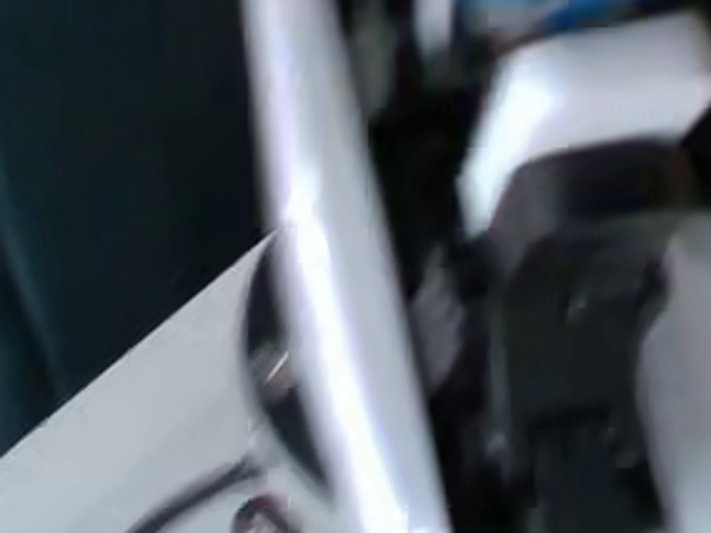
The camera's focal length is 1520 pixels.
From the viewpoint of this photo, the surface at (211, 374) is 1.19 m away.
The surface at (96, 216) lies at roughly 2.22 m from the camera.
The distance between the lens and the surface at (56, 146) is 2.03 m.
